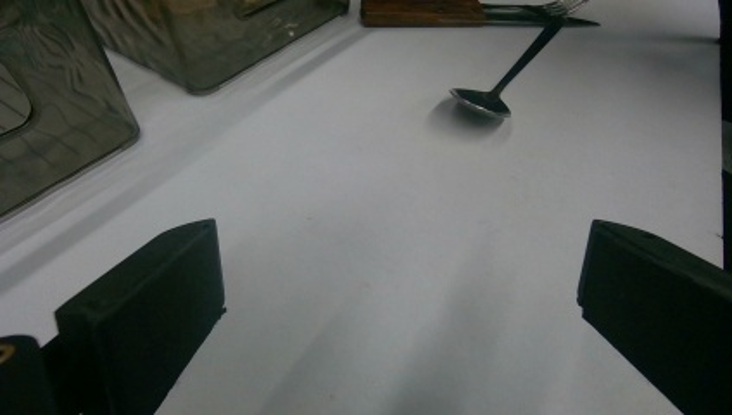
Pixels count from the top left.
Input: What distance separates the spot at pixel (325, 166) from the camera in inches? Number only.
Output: 7.3
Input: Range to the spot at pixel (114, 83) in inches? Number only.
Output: 6.4
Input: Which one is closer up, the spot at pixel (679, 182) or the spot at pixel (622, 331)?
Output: spot at pixel (622, 331)
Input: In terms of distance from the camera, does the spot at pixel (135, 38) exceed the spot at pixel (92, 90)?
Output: Yes.
